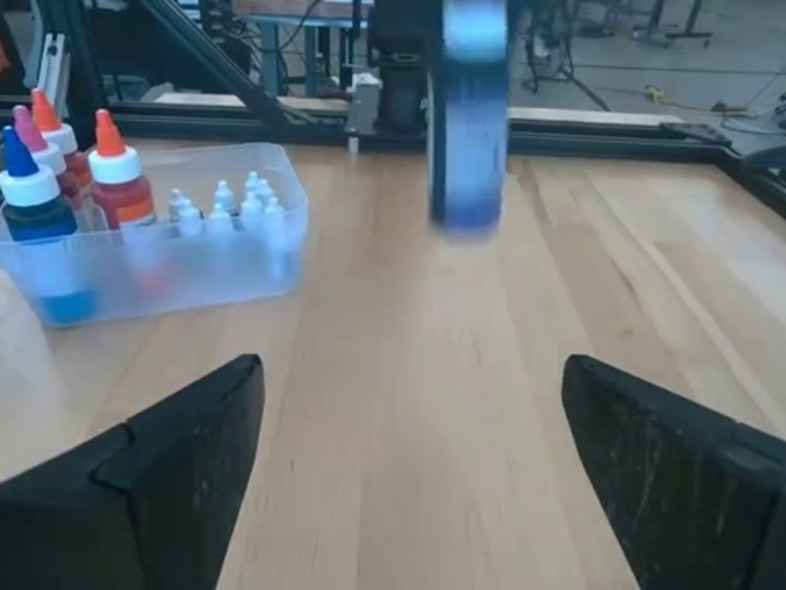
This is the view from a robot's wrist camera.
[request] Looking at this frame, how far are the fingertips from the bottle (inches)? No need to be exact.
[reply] approx. 6in
